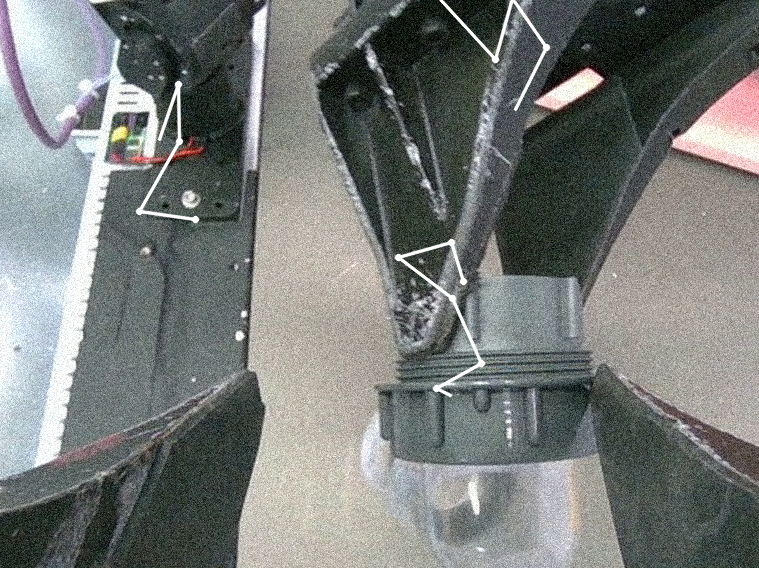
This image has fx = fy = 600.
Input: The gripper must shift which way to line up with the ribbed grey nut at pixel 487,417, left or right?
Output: Right.
